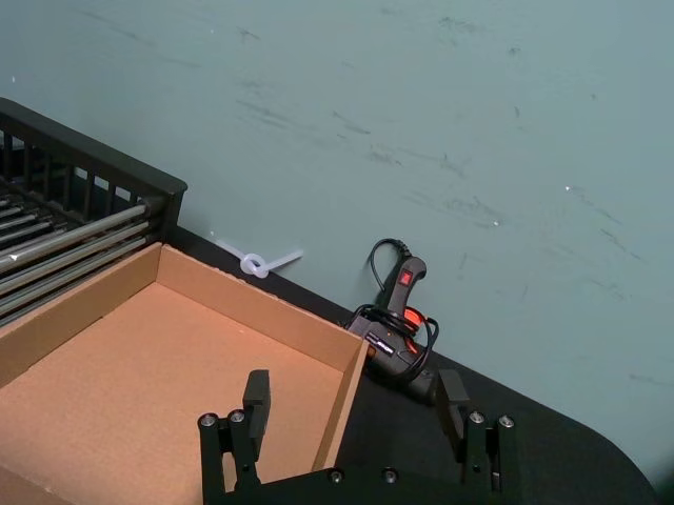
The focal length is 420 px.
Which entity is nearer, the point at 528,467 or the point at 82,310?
the point at 82,310

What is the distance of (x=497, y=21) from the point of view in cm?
31.7

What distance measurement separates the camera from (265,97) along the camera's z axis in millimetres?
391

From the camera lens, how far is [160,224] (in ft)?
1.16

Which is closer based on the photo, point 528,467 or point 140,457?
point 140,457

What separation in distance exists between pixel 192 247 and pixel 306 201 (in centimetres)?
13.6

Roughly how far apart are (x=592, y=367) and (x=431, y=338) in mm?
169

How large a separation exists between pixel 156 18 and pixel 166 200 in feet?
0.64

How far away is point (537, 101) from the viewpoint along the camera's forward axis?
32.7 centimetres

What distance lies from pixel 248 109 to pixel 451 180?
0.673 feet

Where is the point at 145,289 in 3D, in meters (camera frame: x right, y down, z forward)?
(-0.168, 0.027, 0.358)

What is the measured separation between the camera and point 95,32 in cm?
42.3

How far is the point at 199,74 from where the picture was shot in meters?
0.40

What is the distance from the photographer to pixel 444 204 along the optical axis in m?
0.38

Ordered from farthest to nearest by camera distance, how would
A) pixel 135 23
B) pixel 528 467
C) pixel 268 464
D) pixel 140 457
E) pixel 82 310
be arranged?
1. pixel 135 23
2. pixel 528 467
3. pixel 82 310
4. pixel 268 464
5. pixel 140 457

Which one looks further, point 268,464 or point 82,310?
point 82,310

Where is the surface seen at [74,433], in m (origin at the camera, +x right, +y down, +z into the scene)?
(-0.151, 0.100, 0.233)

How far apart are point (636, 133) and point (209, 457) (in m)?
0.36

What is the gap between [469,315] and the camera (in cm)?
40.7

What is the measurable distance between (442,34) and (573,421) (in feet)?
1.26

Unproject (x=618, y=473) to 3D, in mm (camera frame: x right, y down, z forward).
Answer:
(250, 193, 368)

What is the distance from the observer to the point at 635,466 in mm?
387

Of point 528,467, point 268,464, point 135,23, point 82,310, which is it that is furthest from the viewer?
point 135,23
